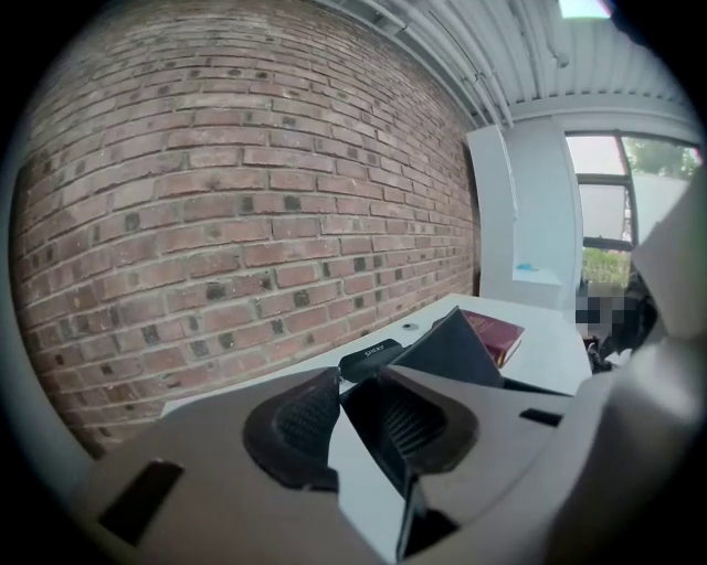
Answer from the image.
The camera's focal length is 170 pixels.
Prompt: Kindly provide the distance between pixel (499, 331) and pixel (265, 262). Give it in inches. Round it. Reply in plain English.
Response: Taking depth into account, pixel (499, 331) and pixel (265, 262) are 24 in apart.

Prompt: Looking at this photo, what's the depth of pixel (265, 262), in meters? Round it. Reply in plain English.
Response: The camera is separated from pixel (265, 262) by 0.35 m.

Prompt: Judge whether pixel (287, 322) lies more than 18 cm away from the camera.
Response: Yes

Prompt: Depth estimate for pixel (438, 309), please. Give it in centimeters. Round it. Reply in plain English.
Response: The camera is separated from pixel (438, 309) by 67 cm.

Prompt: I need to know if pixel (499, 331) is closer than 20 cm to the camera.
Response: No

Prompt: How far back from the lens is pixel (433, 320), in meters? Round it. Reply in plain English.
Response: The camera sees pixel (433, 320) at a depth of 0.58 m.

